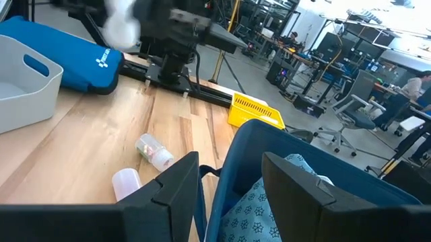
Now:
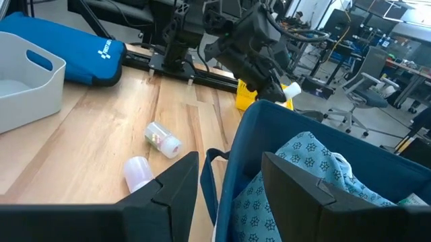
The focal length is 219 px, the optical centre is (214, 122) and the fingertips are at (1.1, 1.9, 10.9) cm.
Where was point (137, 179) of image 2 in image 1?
[126, 191]
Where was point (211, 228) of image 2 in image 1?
out of view
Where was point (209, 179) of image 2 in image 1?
[199, 195]
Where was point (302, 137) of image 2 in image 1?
[291, 159]
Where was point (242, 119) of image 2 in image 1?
[235, 137]
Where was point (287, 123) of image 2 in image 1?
[278, 142]
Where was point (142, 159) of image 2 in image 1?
[132, 171]
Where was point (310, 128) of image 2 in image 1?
[298, 148]
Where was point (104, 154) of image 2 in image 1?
[94, 163]
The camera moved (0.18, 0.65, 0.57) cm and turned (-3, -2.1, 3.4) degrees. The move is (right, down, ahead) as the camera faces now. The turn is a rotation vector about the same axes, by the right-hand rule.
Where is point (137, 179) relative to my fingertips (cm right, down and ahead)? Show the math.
Match in image 1: (126, 191)
Lens distortion: small
Without the rotation = (126, 191) rotated by (3, 2.1, -3.4) degrees = (140, 182)
Disparity in x = 140 - 137 = 3 px, too small to triangulate
Depth by eye ≈ 26.7 cm
Right of the camera = (x - centre x) · depth / focal length = (137 - 214) · 26.7 / 219 = -9.4 cm
Down from the camera = (y - centre y) · depth / focal length = (179 - 122) · 26.7 / 219 = 6.9 cm
Offset = (right, down, depth) - fingertips = (-9.4, 6.9, 26.7) - (1.1, 1.9, 10.9) = (-10.5, 5.0, 15.8) cm
Would the fingertips close on that exact spot? no
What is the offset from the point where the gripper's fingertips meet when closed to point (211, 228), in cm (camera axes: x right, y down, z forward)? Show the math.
Match in image 1: out of view, so can't triangulate
Depth by eye ≈ 27.5 cm
Right of the camera = (x - centre x) · depth / focal length = (211 - 214) · 27.5 / 219 = -0.4 cm
Down from the camera = (y - centre y) · depth / focal length = (228 - 122) · 27.5 / 219 = 13.3 cm
Offset = (right, down, depth) - fingertips = (-0.4, 13.3, 27.5) - (1.1, 1.9, 10.9) = (-1.5, 11.4, 16.6) cm
Would the fingertips close on that exact spot? no
